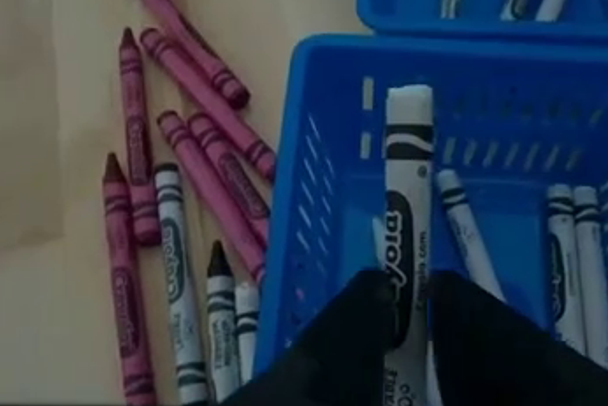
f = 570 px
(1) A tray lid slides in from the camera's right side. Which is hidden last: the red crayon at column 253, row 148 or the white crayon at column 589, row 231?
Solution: the red crayon
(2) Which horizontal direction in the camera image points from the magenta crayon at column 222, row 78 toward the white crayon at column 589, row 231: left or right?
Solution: right
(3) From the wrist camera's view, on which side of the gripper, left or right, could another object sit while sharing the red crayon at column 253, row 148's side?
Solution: left
